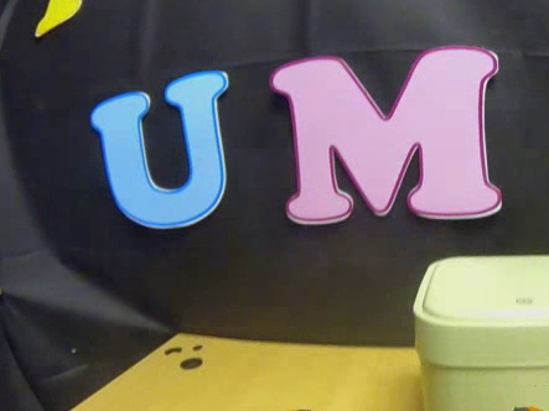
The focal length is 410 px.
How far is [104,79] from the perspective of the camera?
2.471 feet

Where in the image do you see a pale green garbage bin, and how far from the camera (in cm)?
[521,372], 25.6 cm

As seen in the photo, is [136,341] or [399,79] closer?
[399,79]

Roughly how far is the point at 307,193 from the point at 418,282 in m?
0.26

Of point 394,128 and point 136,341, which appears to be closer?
point 394,128

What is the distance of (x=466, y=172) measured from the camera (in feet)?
1.80

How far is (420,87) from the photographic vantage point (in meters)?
0.54

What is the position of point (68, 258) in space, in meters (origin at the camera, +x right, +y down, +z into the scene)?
(-0.570, 0.132, 0.965)

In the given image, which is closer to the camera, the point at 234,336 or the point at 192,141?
the point at 192,141

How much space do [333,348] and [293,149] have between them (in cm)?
47.4

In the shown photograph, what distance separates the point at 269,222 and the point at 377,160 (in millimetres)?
233

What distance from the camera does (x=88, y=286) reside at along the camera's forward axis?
3.191 ft

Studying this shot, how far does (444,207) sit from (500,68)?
0.26 metres

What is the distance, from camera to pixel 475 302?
0.996ft

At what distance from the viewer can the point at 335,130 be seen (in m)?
0.62

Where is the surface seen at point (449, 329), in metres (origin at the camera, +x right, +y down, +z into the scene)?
(0.137, 0.114, 0.285)

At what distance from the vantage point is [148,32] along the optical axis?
0.69m

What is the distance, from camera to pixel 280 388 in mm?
675
